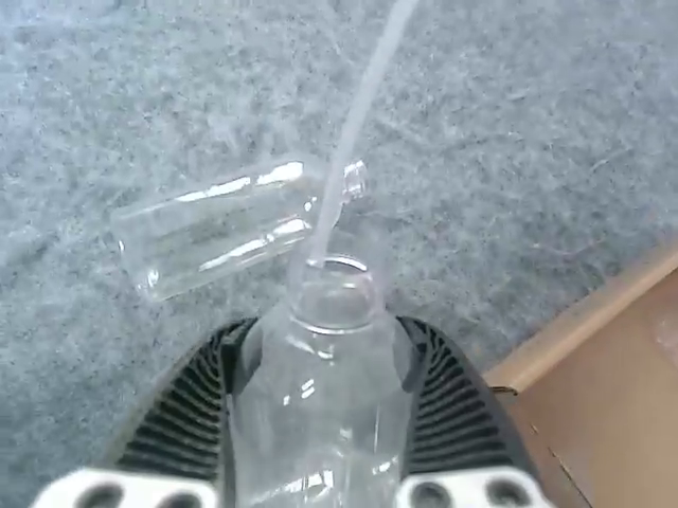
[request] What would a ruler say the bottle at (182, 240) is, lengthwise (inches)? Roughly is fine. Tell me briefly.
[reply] 4 inches, roughly.
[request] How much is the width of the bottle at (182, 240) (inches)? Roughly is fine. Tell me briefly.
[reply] Around 2 inches across.
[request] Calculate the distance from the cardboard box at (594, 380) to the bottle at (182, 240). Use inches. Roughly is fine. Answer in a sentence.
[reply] It comes to 8 inches.
